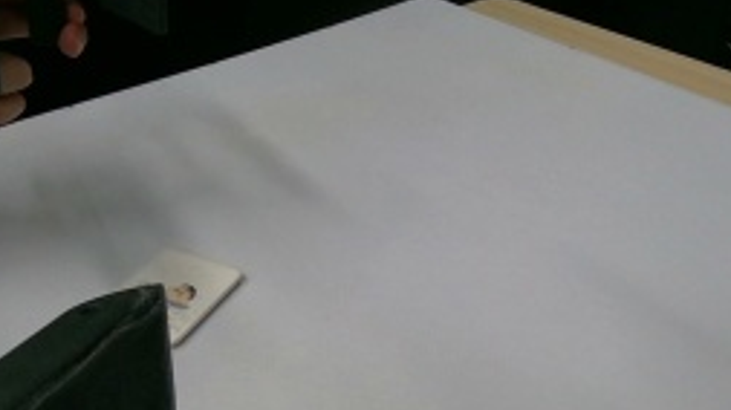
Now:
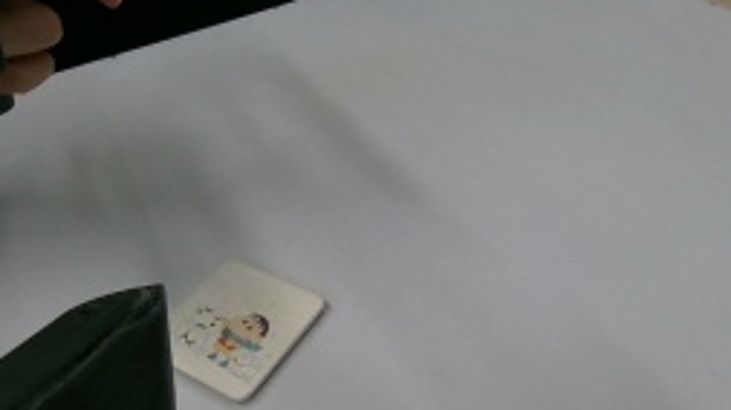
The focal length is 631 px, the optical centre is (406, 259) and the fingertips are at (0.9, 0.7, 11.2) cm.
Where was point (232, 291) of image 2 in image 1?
[168, 269]
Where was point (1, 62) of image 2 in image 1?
out of view
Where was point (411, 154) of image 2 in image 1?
[322, 171]
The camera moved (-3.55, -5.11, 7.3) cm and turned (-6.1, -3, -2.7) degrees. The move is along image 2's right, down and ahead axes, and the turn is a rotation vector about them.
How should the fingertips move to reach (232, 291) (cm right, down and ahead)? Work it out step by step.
Match in image 1: (168, 269)
Lens distortion: small
Corrected for the turn = (168, 269) rotated by (6.1, 3, 2.7) degrees = (205, 192)
Shift in y = 192 - 291 = -99 px
Pixels from centre = 192 - 259 = -67 px
Depth = (focal length * move down - pixels from centre * move ahead) / shift = (631 * (-5.11) - (-67) * 7.3) / (-99) = (-3224.41 - (-489.1)) / (-99) = -2735.31 / (-99) = 27.6 cm
Right of the camera = (x - centre x) * depth / focal length = (232 - 406) * 27.6 / 631 = -7.6 cm
Down from the camera = (y - centre y) * depth / focal length = (291 - 259) * 27.6 / 631 = 1.4 cm
From the fingertips = (right, down, depth) - fingertips = (-7.6, 1.4, 27.6) - (0.9, 0.7, 11.2) = (-8.5, 0.7, 16.4) cm
Would the fingertips close on that exact spot? no
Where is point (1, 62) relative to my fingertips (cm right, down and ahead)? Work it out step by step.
Match in image 1: out of view, so can't triangulate
Depth by eye ~ 17.3 cm
Right of the camera = (x - centre x) * depth / focal length = (1 - 406) * 17.3 / 631 = -11.1 cm
Down from the camera = (y - centre y) * depth / focal length = (62 - 259) * 17.3 / 631 = -5.4 cm
From the fingertips = (right, down, depth) - fingertips = (-11.1, -5.4, 17.3) - (0.9, 0.7, 11.2) = (-12.0, -6.1, 6.1) cm
Would the fingertips close on that exact spot? no
